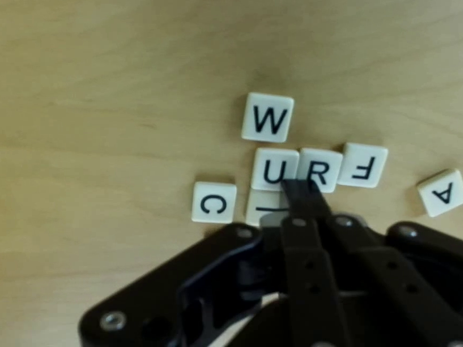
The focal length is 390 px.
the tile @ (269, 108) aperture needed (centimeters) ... 1.9
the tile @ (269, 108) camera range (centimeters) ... 15.3
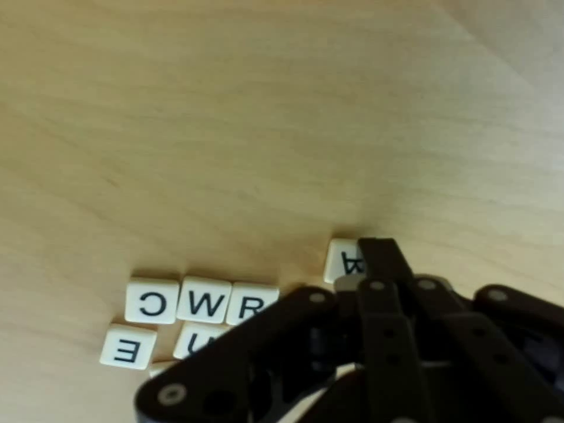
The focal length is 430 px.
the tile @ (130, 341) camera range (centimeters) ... 16.9
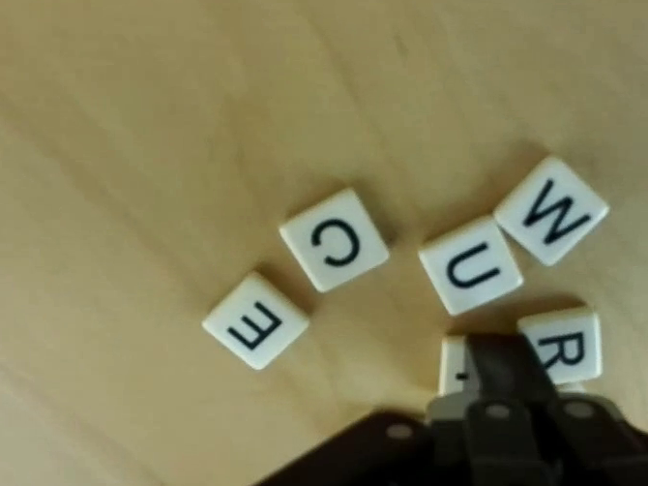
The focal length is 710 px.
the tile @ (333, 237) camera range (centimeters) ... 15.6
